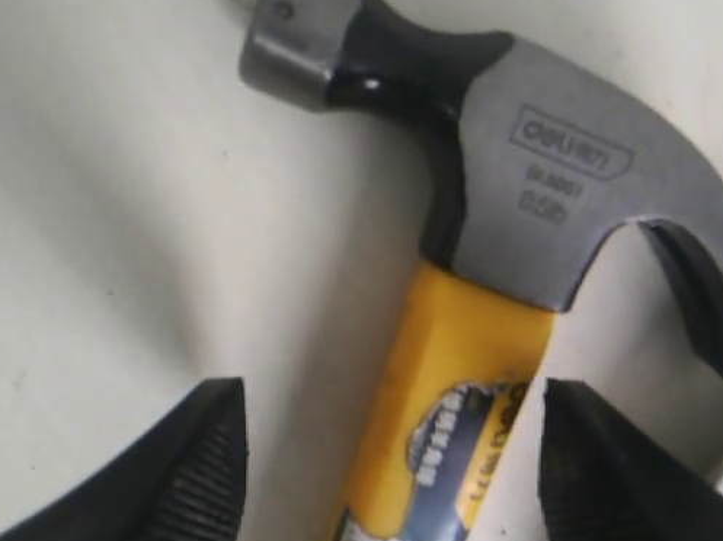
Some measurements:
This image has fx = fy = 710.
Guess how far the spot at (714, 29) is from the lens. From where the picture was taken, the spot at (714, 29) is about 5 inches away.
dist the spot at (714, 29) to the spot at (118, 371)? A string stretched from the spot at (714, 29) to the spot at (118, 371) would measure 5 inches.
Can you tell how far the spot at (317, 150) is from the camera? In camera coordinates, the spot at (317, 150) has a depth of 5 inches.
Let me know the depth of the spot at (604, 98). In camera coordinates, the spot at (604, 98) has a depth of 4 inches.
